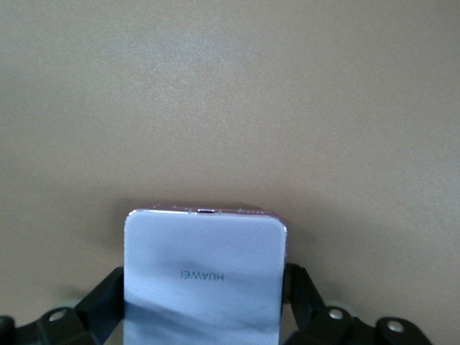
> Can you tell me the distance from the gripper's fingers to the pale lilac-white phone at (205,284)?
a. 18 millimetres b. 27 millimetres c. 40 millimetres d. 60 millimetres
c
